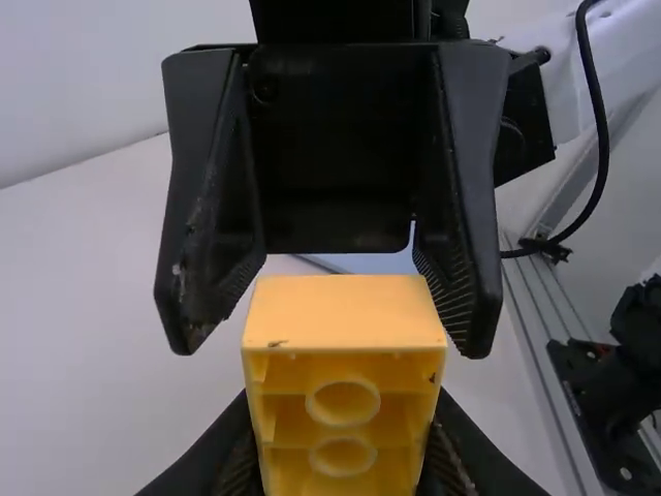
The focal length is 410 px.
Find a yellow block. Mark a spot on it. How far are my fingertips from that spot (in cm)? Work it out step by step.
Where the fingertips would meet: pixel (341, 398), depth: about 9.5 cm
Yellow block: pixel (346, 311), depth: about 7.2 cm
Ahead = object depth - fingertip depth = 7.2 - 9.5 = -2.3 cm
Right of the fingertips: about 0.1 cm
Down from the fingertips: about -2.4 cm
Total distance = sqrt(ahead^2 + right^2 + down^2) = sqrt((-2.3)^2 + 0.1^2 + (-2.4)^2) = 3.3 cm
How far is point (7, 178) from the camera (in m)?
0.473
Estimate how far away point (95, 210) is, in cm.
47.5
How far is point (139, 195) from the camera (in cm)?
53.5
